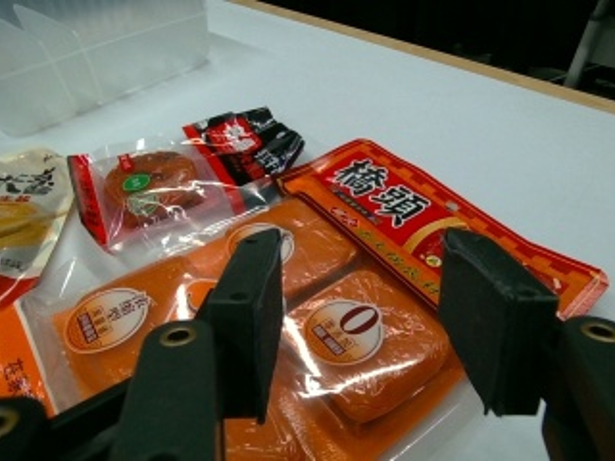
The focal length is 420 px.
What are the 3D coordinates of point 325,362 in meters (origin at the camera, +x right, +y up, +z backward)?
(0.008, -0.054, -0.172)

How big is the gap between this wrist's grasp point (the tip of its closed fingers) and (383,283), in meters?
0.096

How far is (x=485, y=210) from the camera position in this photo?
0.876ft

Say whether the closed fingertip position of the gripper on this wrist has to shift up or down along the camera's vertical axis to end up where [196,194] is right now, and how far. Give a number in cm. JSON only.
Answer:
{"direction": "up", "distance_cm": 2.9}

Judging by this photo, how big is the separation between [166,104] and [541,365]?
0.387m

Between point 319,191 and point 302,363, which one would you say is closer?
point 302,363

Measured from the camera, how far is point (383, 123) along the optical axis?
35.0 centimetres

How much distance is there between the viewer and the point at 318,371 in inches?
6.68

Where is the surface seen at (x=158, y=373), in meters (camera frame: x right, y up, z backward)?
(-0.020, -0.020, -0.058)

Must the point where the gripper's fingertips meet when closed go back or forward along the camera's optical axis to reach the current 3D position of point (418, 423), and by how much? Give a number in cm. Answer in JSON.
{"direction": "forward", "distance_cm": 5.2}

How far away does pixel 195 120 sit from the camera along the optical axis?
0.366 m

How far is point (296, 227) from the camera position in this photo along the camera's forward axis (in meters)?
0.233

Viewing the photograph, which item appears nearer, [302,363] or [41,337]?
[302,363]

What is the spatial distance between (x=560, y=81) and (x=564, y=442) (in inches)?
83.60

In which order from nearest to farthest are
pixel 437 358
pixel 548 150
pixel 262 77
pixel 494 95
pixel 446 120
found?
1. pixel 437 358
2. pixel 548 150
3. pixel 446 120
4. pixel 494 95
5. pixel 262 77

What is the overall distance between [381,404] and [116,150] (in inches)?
10.95

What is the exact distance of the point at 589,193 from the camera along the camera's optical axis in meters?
0.275

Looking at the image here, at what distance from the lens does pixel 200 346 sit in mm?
63

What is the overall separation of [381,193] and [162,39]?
275 mm

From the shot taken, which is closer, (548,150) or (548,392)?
(548,392)

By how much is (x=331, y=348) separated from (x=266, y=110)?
0.723 ft

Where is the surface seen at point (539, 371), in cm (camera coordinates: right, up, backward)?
(4.1, -2.5, -7.1)

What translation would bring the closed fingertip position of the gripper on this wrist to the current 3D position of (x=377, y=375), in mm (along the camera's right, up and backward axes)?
(14, -52, -54)

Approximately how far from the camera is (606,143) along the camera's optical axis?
1.048 feet

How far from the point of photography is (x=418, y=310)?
190 mm

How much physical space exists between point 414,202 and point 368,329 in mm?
107

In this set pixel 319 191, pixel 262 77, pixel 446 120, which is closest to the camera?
pixel 319 191
